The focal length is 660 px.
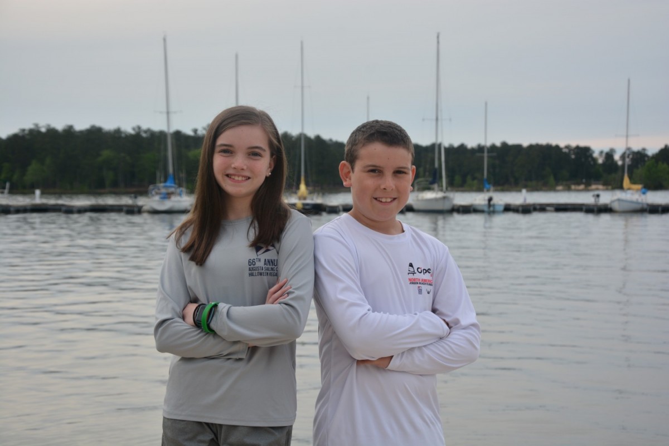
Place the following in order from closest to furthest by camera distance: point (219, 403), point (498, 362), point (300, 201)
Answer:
1. point (219, 403)
2. point (498, 362)
3. point (300, 201)

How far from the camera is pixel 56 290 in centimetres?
1391

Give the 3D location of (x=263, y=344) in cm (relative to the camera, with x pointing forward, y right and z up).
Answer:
(274, -29, -51)

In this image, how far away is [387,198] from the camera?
297 centimetres

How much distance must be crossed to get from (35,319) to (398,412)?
9.50m

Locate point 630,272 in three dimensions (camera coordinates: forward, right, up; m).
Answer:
(18.33, 8.28, -1.39)

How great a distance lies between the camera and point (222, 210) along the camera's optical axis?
3.00m

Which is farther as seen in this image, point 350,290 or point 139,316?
point 139,316

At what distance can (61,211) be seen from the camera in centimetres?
5141

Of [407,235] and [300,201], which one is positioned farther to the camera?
[300,201]

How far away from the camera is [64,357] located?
8.26 meters

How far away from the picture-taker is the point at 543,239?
29.7 meters

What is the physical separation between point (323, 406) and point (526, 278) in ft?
48.4

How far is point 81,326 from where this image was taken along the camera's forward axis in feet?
33.4

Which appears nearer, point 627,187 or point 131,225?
point 131,225

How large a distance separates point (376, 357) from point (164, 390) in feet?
15.8

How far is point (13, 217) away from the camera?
44781 millimetres

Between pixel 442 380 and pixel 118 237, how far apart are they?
24315 millimetres

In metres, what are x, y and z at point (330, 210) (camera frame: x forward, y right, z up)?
(49.38, -0.31, 0.97)

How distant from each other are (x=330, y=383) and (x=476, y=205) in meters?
52.6

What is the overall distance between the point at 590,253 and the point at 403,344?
74.1 feet

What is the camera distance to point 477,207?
54.1 metres

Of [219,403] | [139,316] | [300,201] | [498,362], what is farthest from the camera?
[300,201]
